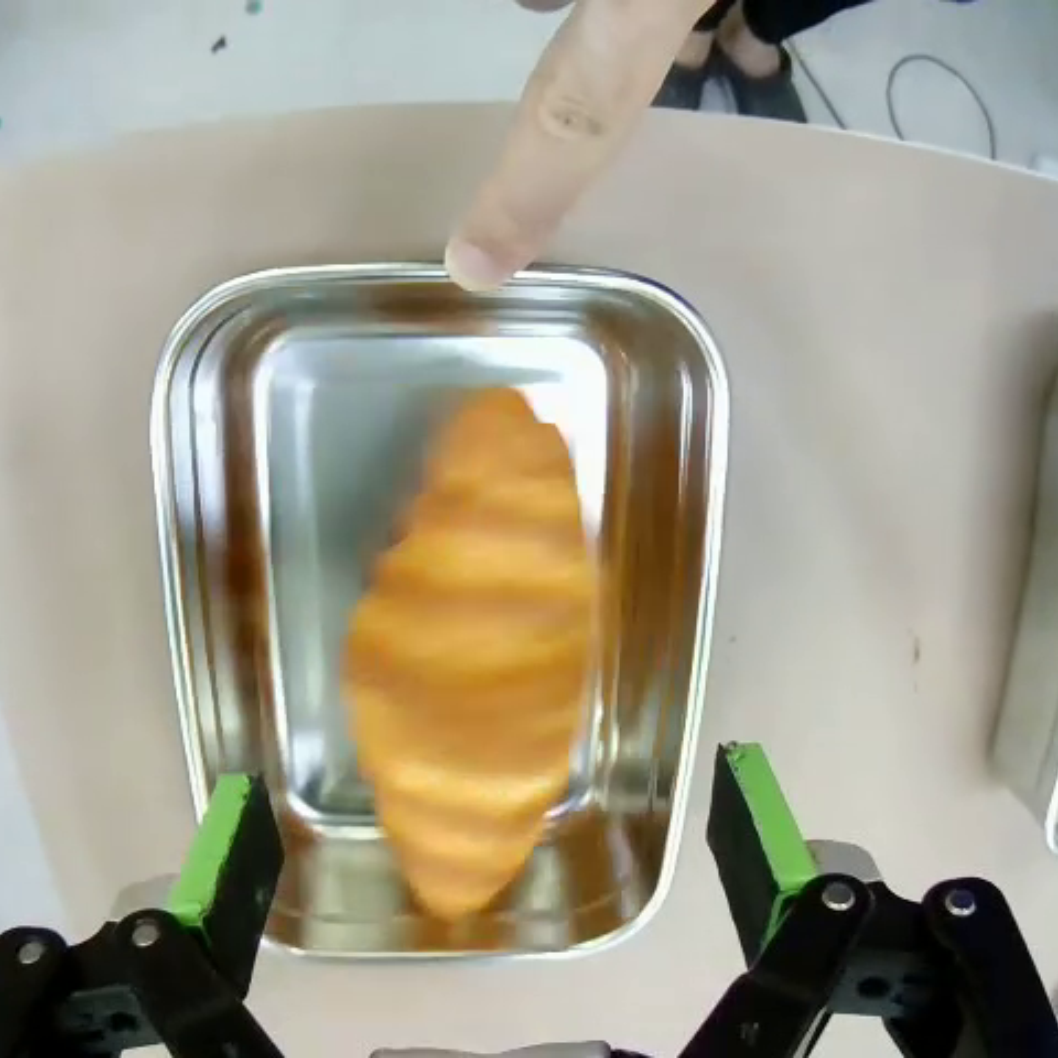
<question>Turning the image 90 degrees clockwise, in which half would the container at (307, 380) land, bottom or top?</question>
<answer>top</answer>
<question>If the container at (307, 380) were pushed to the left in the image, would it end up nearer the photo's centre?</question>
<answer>no</answer>
